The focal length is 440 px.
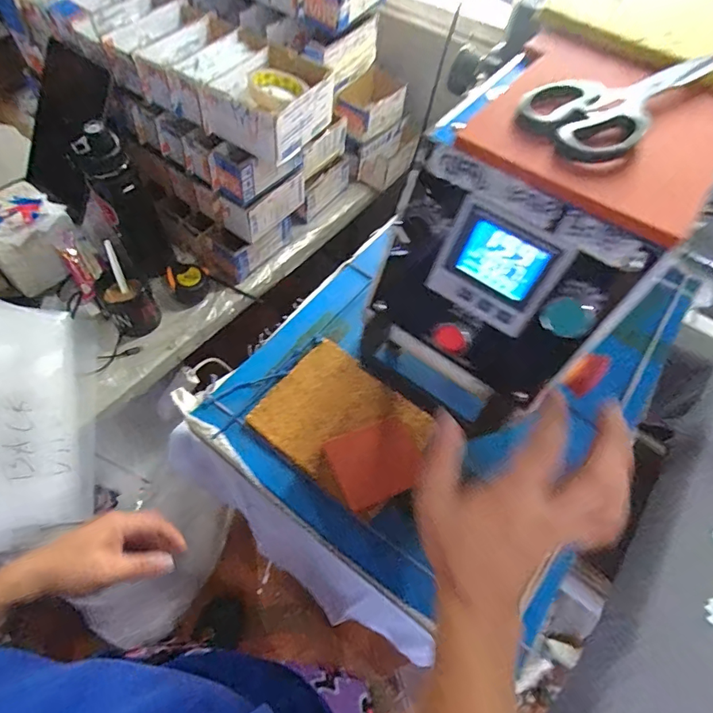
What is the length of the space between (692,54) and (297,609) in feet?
4.558

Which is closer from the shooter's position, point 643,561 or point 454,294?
point 454,294

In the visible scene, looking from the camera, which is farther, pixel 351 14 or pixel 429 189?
pixel 351 14

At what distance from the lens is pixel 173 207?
863mm

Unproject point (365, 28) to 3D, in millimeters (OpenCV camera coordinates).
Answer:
(12, -551, 764)

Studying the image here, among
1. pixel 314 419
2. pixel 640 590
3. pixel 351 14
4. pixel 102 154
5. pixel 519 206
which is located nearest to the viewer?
pixel 519 206

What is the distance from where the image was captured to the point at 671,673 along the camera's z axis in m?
0.482

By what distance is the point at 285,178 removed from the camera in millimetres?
798

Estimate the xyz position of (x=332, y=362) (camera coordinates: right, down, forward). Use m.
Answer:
(-0.030, 0.008, 0.522)

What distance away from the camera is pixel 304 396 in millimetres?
495

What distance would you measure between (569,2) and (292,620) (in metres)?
1.410

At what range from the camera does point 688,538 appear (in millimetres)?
555

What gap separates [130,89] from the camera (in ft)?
2.381

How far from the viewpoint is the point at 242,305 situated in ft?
2.853

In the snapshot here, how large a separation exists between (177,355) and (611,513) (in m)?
0.713

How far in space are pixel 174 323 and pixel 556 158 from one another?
2.325 ft

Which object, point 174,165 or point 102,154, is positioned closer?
point 102,154

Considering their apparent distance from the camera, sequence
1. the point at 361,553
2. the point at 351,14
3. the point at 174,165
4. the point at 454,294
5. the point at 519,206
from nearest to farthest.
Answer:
the point at 519,206 → the point at 454,294 → the point at 361,553 → the point at 351,14 → the point at 174,165

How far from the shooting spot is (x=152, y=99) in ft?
2.432

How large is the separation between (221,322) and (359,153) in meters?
0.494

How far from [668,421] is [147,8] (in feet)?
3.648

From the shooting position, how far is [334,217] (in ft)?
3.362

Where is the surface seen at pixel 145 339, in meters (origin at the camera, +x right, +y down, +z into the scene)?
(-0.381, -0.029, 0.781)
